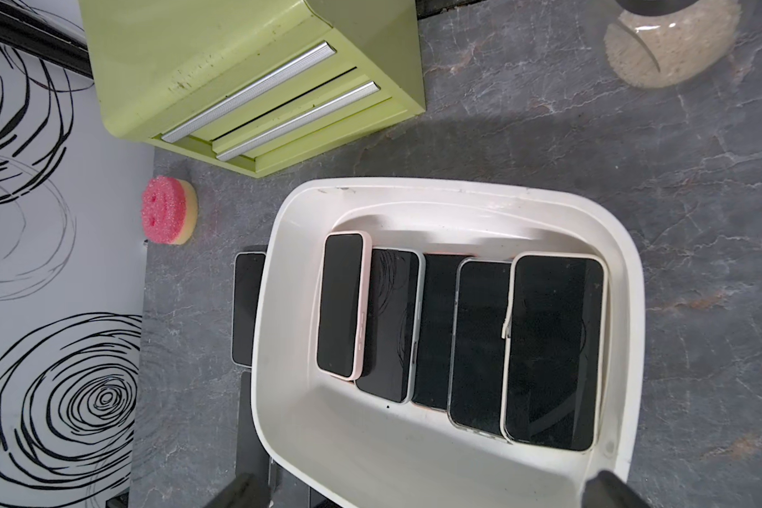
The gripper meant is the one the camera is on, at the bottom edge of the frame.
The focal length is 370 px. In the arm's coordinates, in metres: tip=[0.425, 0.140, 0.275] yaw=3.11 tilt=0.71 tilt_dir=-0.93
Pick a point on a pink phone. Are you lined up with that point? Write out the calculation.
Pink phone: pixel (346, 250)
Going straight down, the gripper lands at: (567, 366)
Gap right in the image ≈ -0.227 m
Gap up in the image ≈ 0.102 m
Image right, in the arm's axes = (cos(yaw), sin(yaw)) = (cos(3.11), sin(3.11)) = (-1.000, 0.032)
Image up, in the arm's axes = (-sin(yaw), cos(yaw)) = (-0.032, -1.000)
Move = gap right × image right + gap up × image up = -0.227 × (-1.000, 0.032) + 0.102 × (-0.032, -1.000) = (0.224, -0.109) m
Goal = tip + move = (0.425, 0.140) + (0.224, -0.109) = (0.649, 0.031) m
Length of the move = √(0.224² + (-0.109)²) = 0.249 m
Lined up (within 0.02 m)? 0.249 ≥ 0.02, so no
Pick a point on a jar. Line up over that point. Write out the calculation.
Jar: pixel (671, 1)
Going straight down, the gripper lands at: (567, 366)
Gap right in the image ≈ 0.072 m
Gap up in the image ≈ 0.209 m
Image right, in the arm's axes = (cos(yaw), sin(yaw)) = (cos(3.11), sin(3.11)) = (-1.000, 0.032)
Image up, in the arm's axes = (-sin(yaw), cos(yaw)) = (-0.032, -1.000)
Move = gap right × image right + gap up × image up = 0.072 × (-1.000, 0.032) + 0.209 × (-0.032, -1.000) = (-0.079, -0.207) m
Goal = tip + move = (0.425, 0.140) + (-0.079, -0.207) = (0.346, -0.067) m
Length of the move = √((-0.079)² + (-0.207)²) = 0.222 m
Already lined up (within 0.02 m)? 0.222 ≥ 0.02, so no
